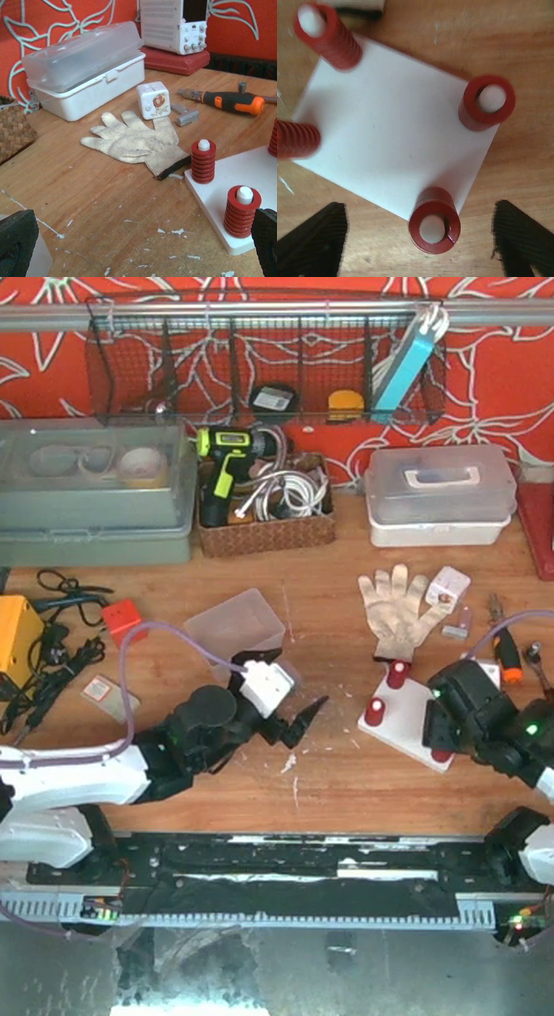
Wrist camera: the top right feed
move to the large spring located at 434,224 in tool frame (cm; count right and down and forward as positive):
[0.7, 2.9, 2.0]
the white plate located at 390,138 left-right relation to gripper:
left
